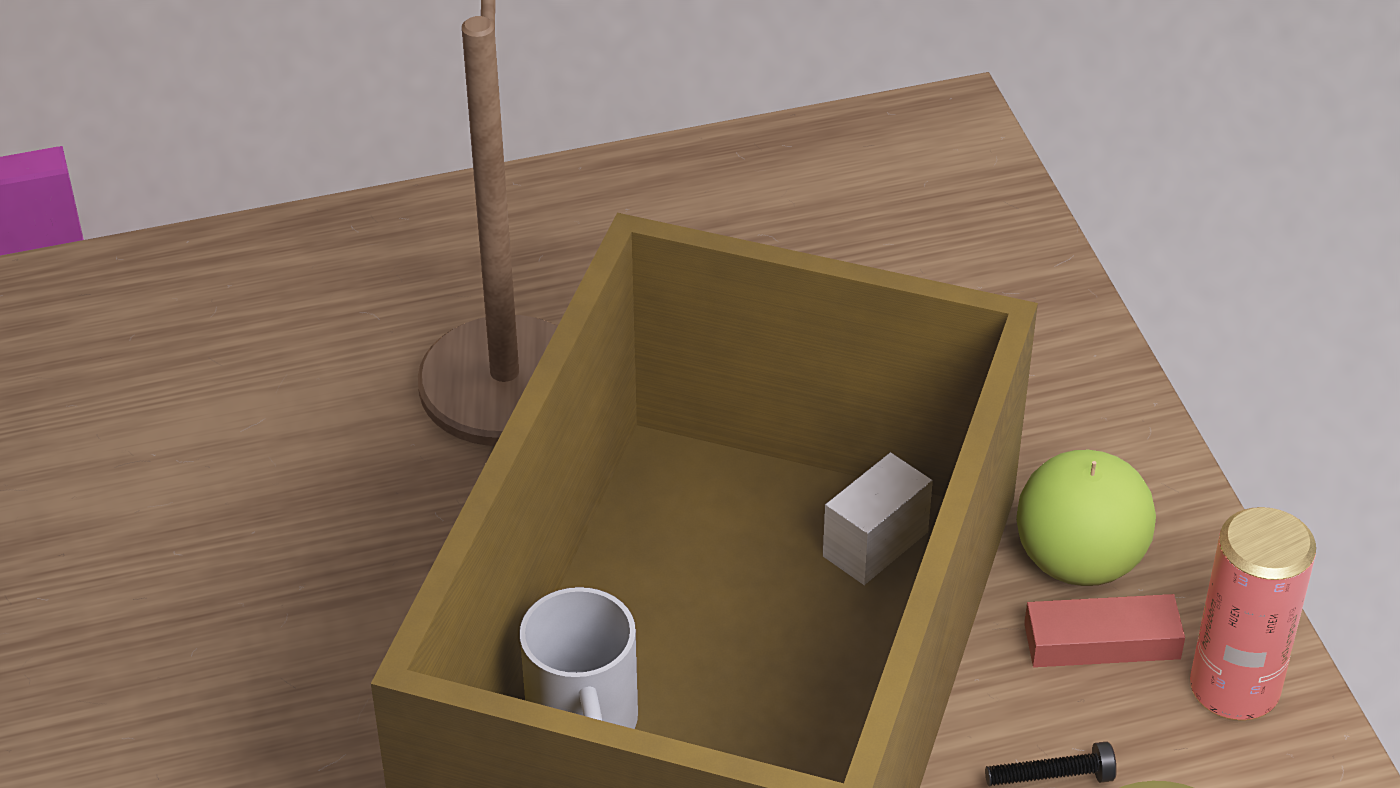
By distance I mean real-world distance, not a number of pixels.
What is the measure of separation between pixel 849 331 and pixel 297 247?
17.59 inches

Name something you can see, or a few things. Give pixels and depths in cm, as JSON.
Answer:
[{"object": "mug", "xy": [578, 646], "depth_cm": 153.8}, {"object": "bolt", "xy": [1057, 767], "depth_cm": 149.4}]

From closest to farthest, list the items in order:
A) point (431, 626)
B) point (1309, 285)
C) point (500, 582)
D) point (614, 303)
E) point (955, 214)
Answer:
point (431, 626), point (500, 582), point (614, 303), point (955, 214), point (1309, 285)

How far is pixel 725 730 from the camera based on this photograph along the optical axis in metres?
1.528

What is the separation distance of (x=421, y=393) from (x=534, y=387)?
23.6cm

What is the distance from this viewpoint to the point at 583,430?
1577 millimetres

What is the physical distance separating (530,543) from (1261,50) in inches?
77.07

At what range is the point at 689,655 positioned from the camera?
1567mm

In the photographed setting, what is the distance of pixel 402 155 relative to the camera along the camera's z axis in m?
3.101

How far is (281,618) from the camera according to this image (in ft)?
5.221

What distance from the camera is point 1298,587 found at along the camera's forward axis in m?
1.454

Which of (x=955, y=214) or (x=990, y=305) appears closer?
(x=990, y=305)

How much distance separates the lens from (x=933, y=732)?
1507 mm

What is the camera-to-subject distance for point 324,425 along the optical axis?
1705 millimetres

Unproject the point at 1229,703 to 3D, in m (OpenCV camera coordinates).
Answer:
(0.306, 0.179, 1.522)

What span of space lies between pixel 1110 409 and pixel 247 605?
0.566 m

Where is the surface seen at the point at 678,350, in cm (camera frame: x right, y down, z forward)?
(-1.3, -2.7, 164.0)

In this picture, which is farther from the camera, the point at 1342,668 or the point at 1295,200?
the point at 1295,200
